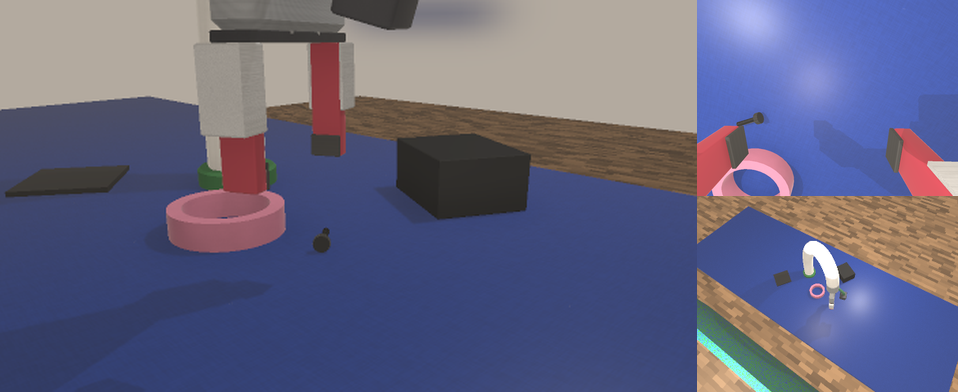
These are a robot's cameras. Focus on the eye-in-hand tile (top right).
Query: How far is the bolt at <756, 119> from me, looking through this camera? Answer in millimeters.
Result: 169 millimeters.
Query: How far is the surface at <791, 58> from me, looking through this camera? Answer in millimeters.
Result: 164 millimeters.
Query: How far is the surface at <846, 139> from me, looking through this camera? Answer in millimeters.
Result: 192 millimeters.
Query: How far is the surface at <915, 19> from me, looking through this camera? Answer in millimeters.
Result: 152 millimeters.
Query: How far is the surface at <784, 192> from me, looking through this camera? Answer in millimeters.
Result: 186 millimeters.
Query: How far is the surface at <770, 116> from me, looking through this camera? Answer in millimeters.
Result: 183 millimeters.
